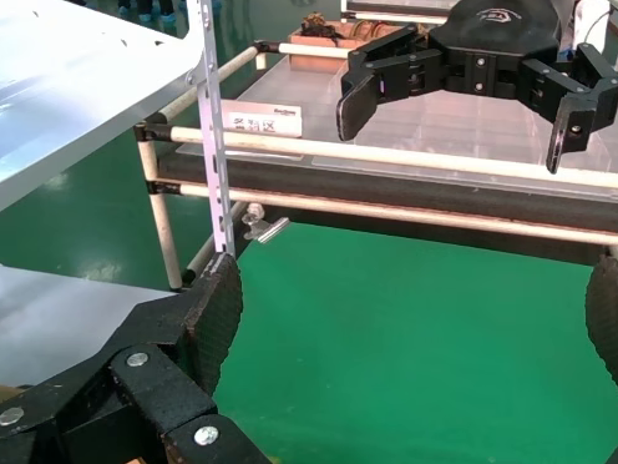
(1) Depth to the spot at pixel (349,268), please.
a. 313.3cm b. 155.2cm c. 76.9cm
Solution: c. 76.9cm
(2) Please determine whether the spot at pixel (465,267) is closer to the camera than the spot at pixel (563,414).
a. Yes b. No
Solution: b. No
(3) From where this photo was taken, how far away is the spot at pixel (324,425)?
a. 93.2cm b. 55.3cm
Solution: b. 55.3cm
(4) Could you tell me how far apart the spot at pixel (465,267) and the spot at pixel (349,268) really are?
a. 16.8cm b. 8.6cm
Solution: a. 16.8cm
